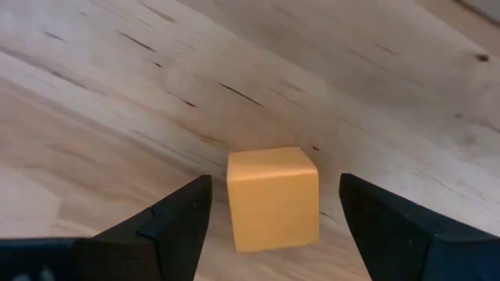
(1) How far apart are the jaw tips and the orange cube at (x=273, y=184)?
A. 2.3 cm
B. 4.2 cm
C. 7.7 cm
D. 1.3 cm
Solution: A. 2.3 cm
